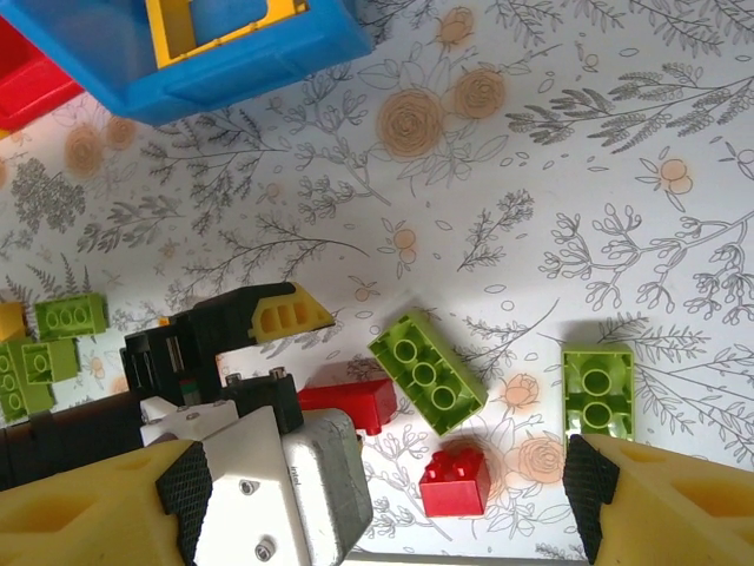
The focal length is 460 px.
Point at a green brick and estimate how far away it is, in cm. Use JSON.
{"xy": [72, 317], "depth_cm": 35.3}
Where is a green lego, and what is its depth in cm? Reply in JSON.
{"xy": [412, 353], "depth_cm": 25.6}
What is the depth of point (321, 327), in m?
0.24
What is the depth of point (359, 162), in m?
0.27
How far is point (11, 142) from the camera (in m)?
0.38
